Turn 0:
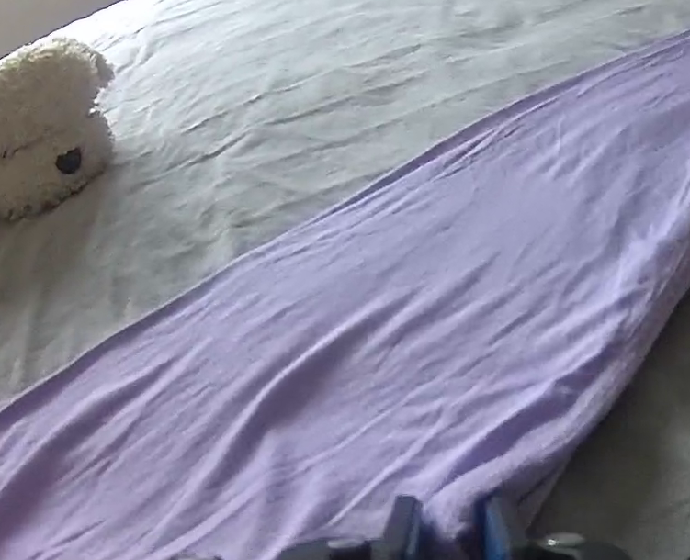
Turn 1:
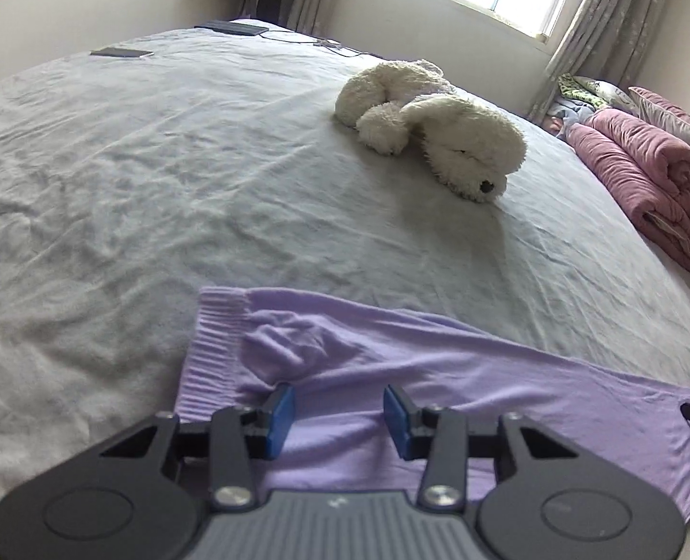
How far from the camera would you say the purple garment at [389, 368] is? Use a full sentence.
Looking through the camera, the purple garment at [389, 368] is about 6.9 inches away.

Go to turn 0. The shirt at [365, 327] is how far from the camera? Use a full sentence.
By my estimate, the shirt at [365, 327] is 9.6 inches from the camera.

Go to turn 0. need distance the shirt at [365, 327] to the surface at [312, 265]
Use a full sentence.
The distance of the shirt at [365, 327] from the surface at [312, 265] is about 2.0 inches.

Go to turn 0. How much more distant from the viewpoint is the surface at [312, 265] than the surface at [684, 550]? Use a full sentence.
From the camera, the surface at [312, 265] is more distant than the surface at [684, 550] by 5.5 inches.

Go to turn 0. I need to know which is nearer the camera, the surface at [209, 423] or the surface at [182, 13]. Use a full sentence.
Of the two, the surface at [209, 423] and the surface at [182, 13], the one nearest the camera is the surface at [209, 423].

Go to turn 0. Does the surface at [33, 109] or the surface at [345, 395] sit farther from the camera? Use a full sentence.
For the surface at [33, 109] versus the surface at [345, 395], the deeper object is the surface at [33, 109].

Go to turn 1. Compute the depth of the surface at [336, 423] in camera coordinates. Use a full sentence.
The distance from the camera to the surface at [336, 423] comes out to 5.8 inches.

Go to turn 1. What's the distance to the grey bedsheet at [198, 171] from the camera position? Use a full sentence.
Measured from the camera, the grey bedsheet at [198, 171] is 10.9 inches away.

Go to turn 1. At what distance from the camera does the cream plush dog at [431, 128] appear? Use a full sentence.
The z-distance from the camera to the cream plush dog at [431, 128] is 15.2 inches.

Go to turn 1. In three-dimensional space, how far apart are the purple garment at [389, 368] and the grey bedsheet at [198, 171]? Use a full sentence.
The actual distance between the purple garment at [389, 368] and the grey bedsheet at [198, 171] is close to 8.9 inches.

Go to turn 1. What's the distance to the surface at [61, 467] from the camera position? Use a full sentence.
The camera sees the surface at [61, 467] at a depth of 2.0 inches.

